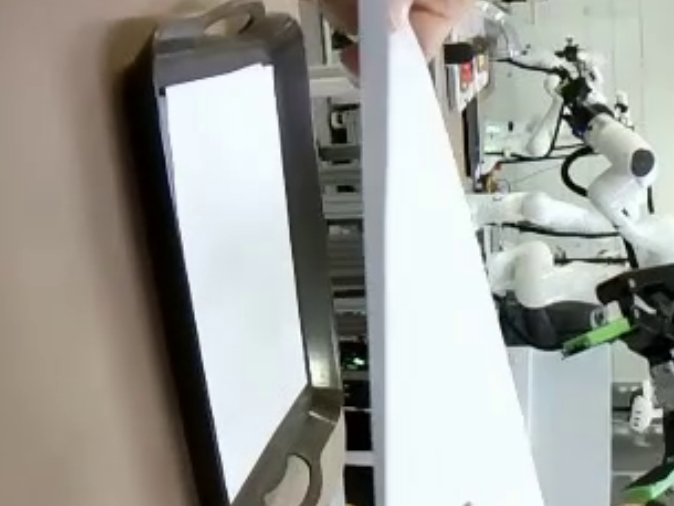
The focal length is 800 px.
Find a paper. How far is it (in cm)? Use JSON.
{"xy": [222, 120], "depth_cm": 55.7}
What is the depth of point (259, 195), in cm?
62.9
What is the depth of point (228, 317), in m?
0.577
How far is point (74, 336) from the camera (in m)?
0.394
